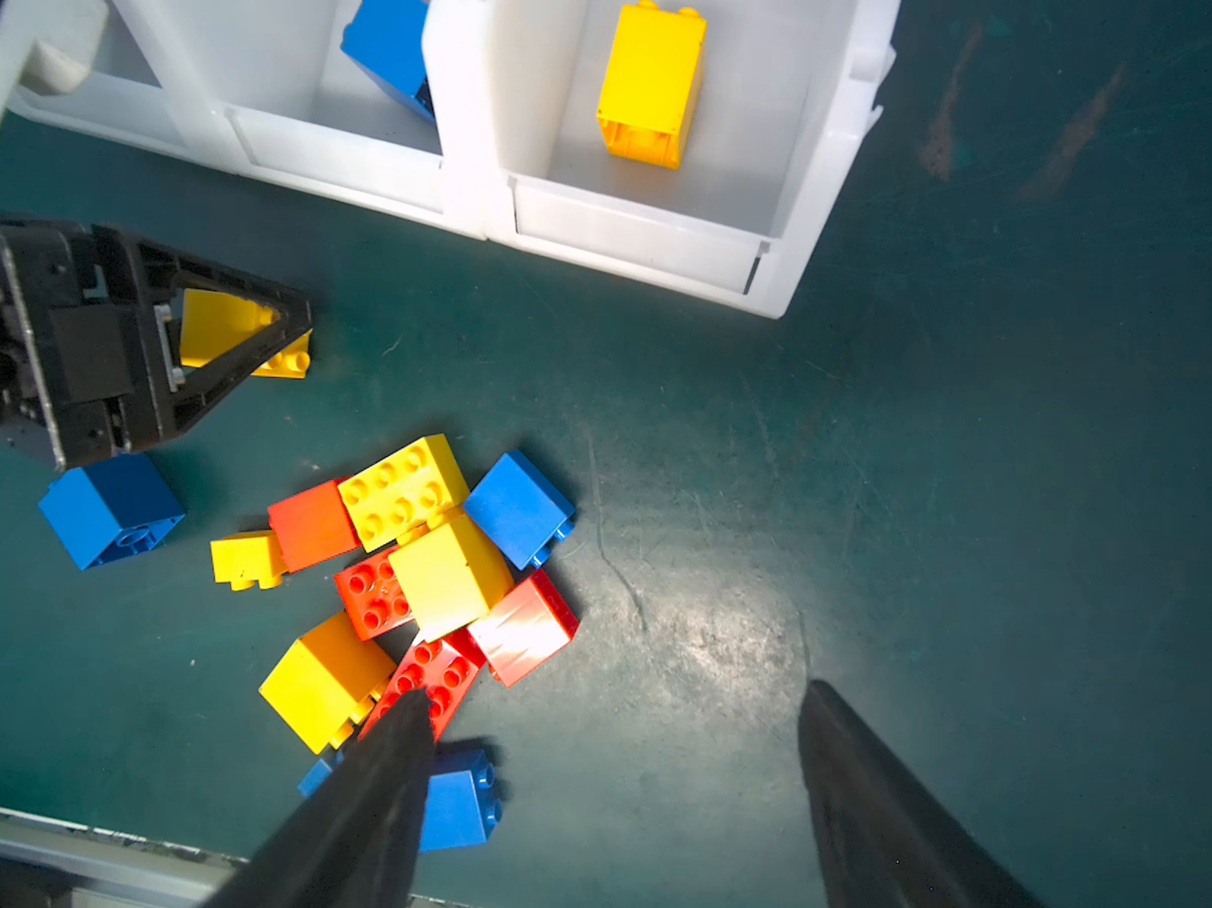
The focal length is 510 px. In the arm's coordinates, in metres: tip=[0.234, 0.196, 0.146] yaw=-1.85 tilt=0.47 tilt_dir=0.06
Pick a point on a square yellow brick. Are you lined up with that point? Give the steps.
Square yellow brick: pixel (323, 687)
Where the gripper would land: (652, 556)
Offset right in the image ≈ -0.143 m
Offset up in the image ≈ -0.054 m
Image right, in the arm's axes = (cos(yaw), sin(yaw)) = (cos(-1.85), sin(-1.85)) = (-0.276, -0.961)
Image up, in the arm's axes = (-sin(yaw), cos(yaw)) = (0.961, -0.276)
Move = offset right × image right + offset up × image up = -0.143 × (-0.276, -0.961) + (-0.054) × (0.961, -0.276) = (-0.012, 0.152) m
New position = tip + move = (0.234, 0.196) + (-0.012, 0.152) = (0.222, 0.348) m
Length of the move = √((-0.012)² + 0.152²) = 0.152 m
Lined up (within 0.02 m)? 0.152 ≥ 0.02, so no
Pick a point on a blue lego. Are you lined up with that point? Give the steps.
Blue lego: pixel (110, 506)
Where the gripper would land: (652, 556)
Offset right in the image ≈ -0.251 m
Offset up in the image ≈ 0.019 m
Image right, in the arm's axes = (cos(yaw), sin(yaw)) = (cos(-1.85), sin(-1.85)) = (-0.276, -0.961)
Image up, in the arm's axes = (-sin(yaw), cos(yaw)) = (0.961, -0.276)
Move = offset right × image right + offset up × image up = -0.251 × (-0.276, -0.961) + 0.019 × (0.961, -0.276) = (0.088, 0.236) m
New position = tip + move = (0.234, 0.196) + (0.088, 0.236) = (0.322, 0.432) m
Length of the move = √(0.088² + 0.236²) = 0.252 m
Lined up (within 0.02 m)? 0.252 ≥ 0.02, so no
